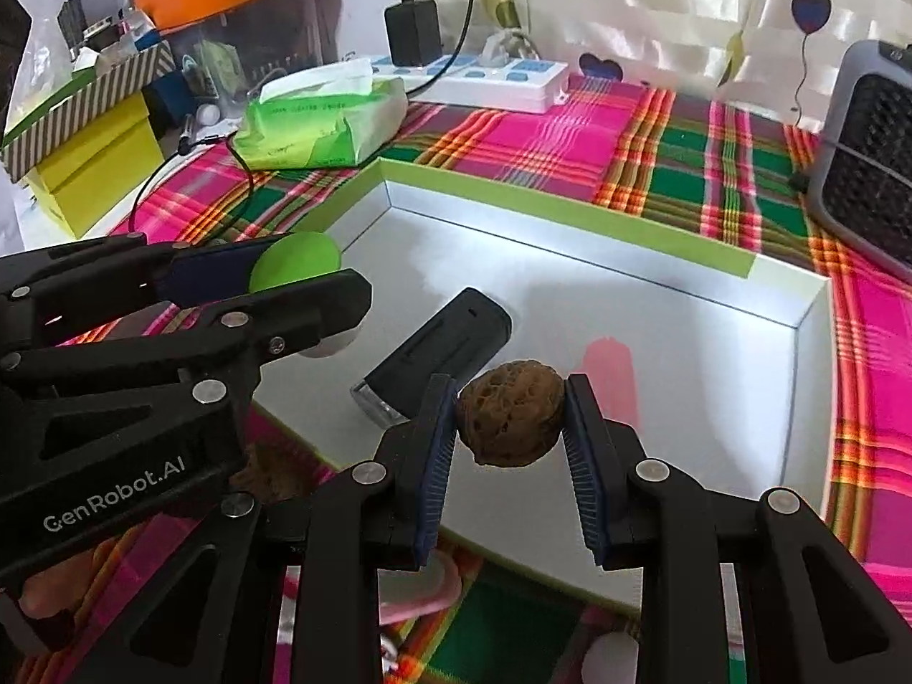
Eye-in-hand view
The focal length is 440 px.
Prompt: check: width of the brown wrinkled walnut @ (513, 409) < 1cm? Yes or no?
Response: no

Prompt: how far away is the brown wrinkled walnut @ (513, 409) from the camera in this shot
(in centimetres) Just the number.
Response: 10.4

